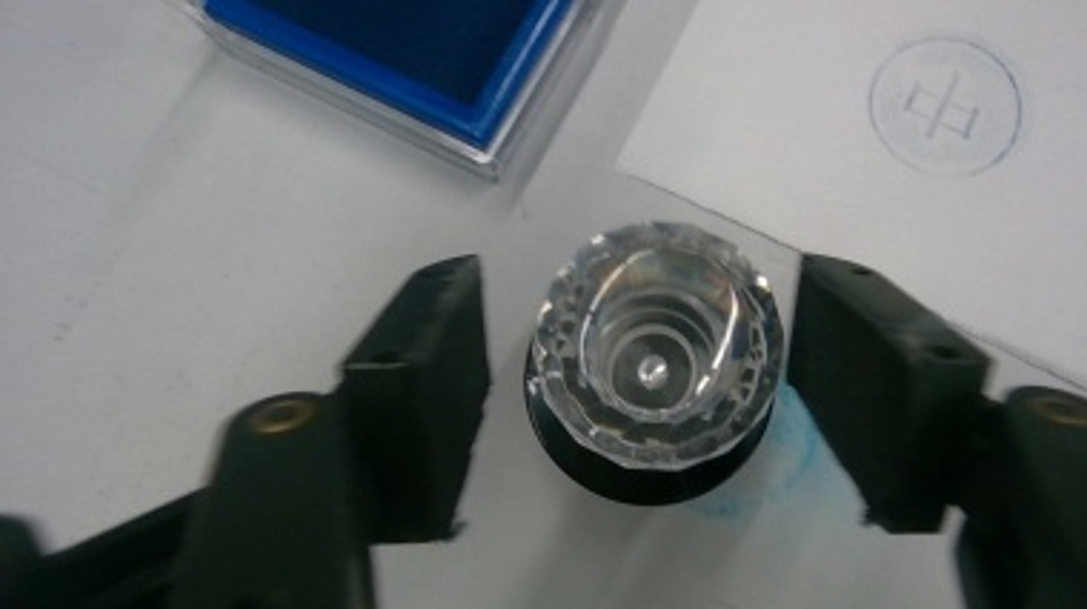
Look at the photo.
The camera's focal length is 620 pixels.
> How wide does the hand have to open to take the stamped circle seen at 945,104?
~39 mm
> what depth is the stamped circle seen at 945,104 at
~162 mm
